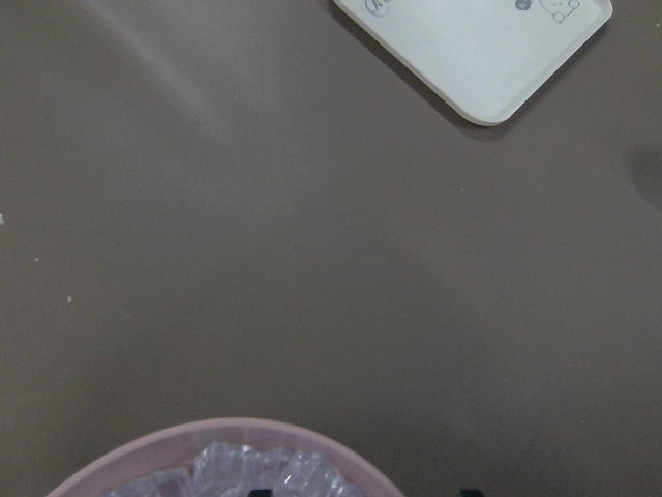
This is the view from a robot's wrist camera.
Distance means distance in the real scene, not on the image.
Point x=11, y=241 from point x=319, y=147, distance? about 23 centimeters
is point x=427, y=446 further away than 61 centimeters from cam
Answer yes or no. no
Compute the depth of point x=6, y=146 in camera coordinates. about 33 centimeters
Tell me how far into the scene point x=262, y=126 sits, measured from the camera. about 39 centimeters
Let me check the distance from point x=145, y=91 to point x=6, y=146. about 10 centimeters
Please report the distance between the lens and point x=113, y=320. about 30 centimeters
